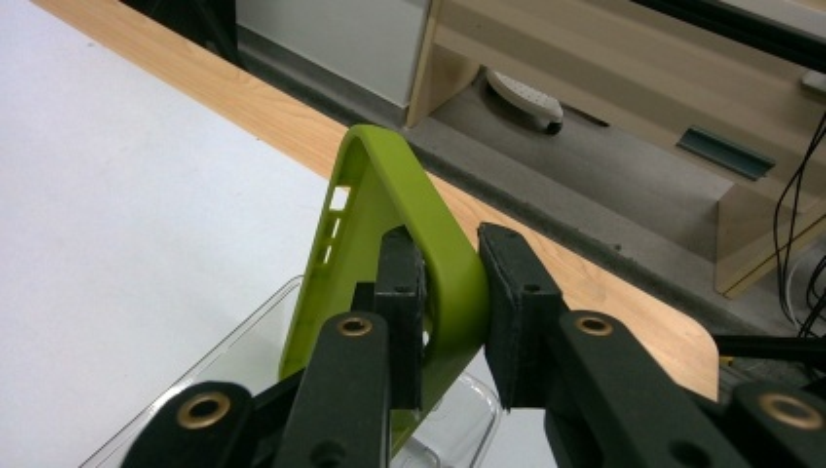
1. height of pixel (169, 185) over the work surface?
Its height is 0.0 centimeters.
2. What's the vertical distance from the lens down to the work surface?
The camera is at 22.5 centimeters.
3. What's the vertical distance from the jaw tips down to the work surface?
The drop is 14.5 centimeters.
